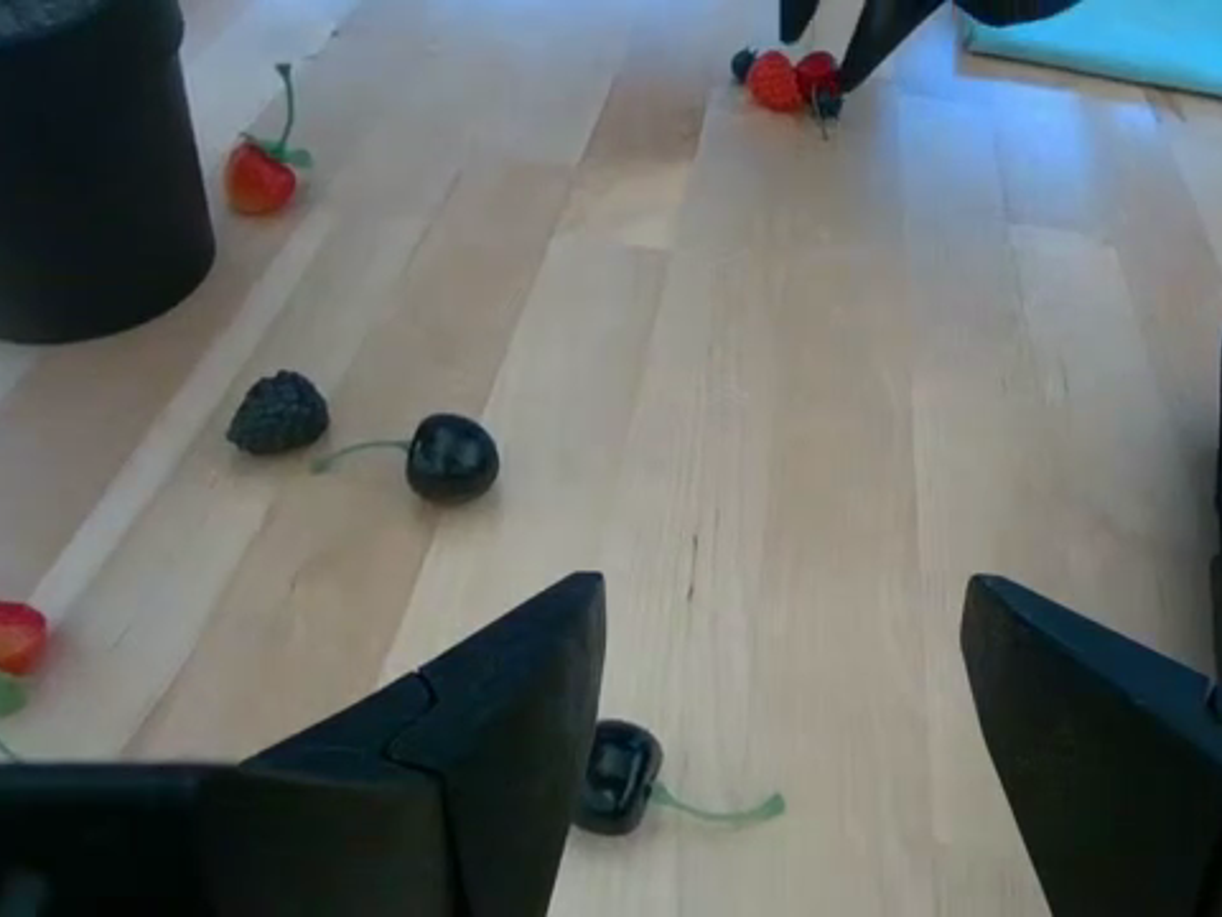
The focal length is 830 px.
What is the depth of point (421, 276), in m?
0.296
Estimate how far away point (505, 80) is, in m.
0.386
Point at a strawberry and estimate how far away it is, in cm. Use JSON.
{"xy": [263, 174], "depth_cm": 30.2}
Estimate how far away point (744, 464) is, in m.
0.258
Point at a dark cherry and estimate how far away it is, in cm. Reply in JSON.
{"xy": [619, 770], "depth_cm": 18.0}
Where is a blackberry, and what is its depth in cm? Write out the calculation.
Position in the image: (278, 411)
Endpoints: (247, 451), (313, 385)
Span in the image = sqrt((313 - 247)^2 + (451 - 385)^2) = 93 px
Real span ≈ 2.7 cm
Distance = focal length * real span / span in the image = 830 * 2.7 / 93 = 24.1 cm
